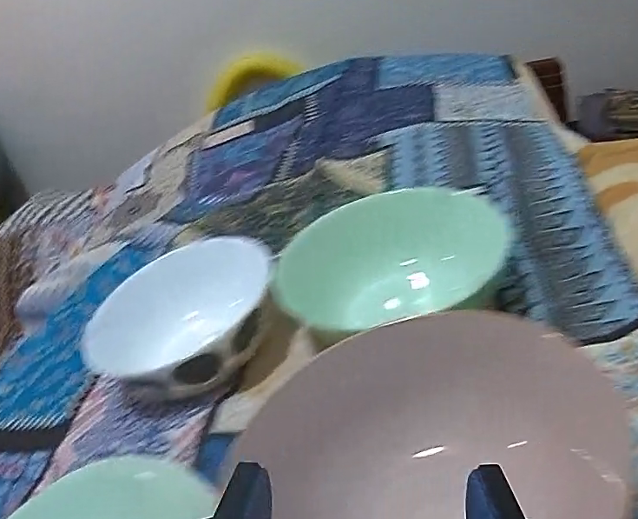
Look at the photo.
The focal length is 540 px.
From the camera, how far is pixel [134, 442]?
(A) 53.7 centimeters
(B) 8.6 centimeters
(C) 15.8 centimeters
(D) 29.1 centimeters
D

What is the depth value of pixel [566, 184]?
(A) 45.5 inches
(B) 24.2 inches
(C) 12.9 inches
C

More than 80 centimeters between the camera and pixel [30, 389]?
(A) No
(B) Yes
A

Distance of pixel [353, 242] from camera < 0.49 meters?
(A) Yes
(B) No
A

